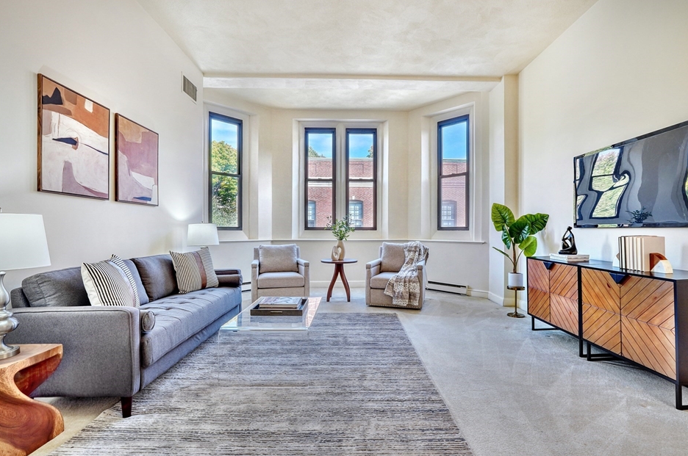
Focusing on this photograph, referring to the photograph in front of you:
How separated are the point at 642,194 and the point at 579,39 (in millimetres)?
1898

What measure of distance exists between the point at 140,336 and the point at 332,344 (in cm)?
173

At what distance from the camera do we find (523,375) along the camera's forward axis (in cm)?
269

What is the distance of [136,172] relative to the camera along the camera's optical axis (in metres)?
3.64

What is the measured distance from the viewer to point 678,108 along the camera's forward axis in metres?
2.59

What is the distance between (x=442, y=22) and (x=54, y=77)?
3.57 meters

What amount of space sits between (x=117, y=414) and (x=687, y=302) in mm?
3505

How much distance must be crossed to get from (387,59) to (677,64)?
10.0 feet

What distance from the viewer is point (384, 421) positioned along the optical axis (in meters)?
2.05

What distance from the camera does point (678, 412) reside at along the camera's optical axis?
2120 millimetres

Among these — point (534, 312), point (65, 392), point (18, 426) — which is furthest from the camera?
point (534, 312)

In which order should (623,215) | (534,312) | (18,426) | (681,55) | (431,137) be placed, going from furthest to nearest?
(431,137) → (534,312) → (623,215) → (681,55) → (18,426)

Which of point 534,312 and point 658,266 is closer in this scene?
point 658,266

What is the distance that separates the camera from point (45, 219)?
2.57 m

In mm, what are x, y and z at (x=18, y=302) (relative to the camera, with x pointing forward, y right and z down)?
(2245, -1968, 455)

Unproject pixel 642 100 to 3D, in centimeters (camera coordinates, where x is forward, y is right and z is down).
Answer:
(290, 248, -105)

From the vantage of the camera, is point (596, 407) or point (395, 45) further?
point (395, 45)

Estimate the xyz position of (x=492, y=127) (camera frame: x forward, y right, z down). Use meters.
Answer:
(5.52, 2.31, -1.57)

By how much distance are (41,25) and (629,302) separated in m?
4.55

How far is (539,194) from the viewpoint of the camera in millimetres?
4526

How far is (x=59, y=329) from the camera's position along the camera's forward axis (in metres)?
2.13

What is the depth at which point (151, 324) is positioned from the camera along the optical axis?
2.32 m

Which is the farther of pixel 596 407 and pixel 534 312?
pixel 534 312
